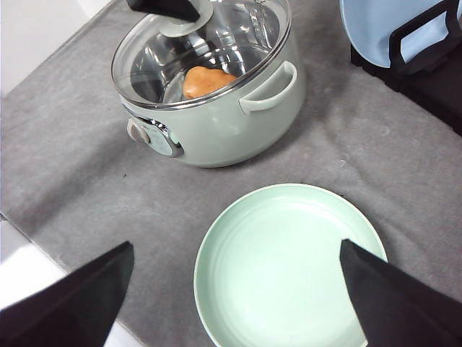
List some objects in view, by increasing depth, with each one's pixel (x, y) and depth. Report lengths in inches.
light green plate: [268, 272], 14.2 in
light blue plastic object: [369, 24], 16.9 in
orange food item: [199, 81], 17.0 in
black rack: [432, 79], 17.0 in
glass pot lid: [150, 65], 18.7 in

